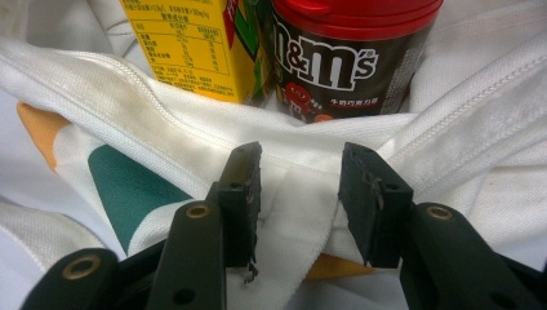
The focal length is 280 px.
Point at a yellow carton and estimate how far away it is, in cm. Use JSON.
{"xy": [187, 44], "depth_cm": 10.6}
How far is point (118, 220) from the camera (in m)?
0.100
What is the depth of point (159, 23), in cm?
10.3
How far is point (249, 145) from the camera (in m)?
0.094
